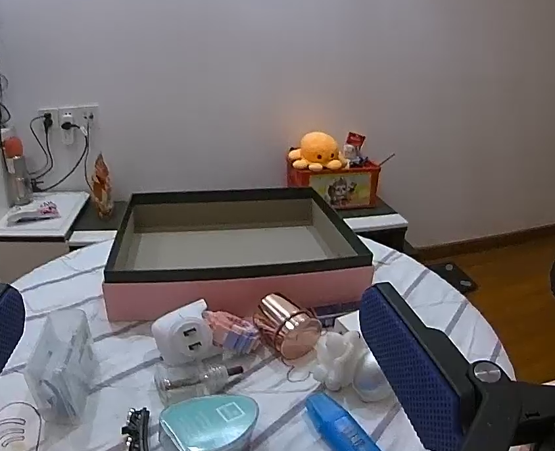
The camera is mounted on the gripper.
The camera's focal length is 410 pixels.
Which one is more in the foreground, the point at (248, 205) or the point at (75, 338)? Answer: the point at (75, 338)
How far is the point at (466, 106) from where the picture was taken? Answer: 5.7 feet
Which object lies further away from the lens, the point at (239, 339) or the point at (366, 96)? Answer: the point at (366, 96)
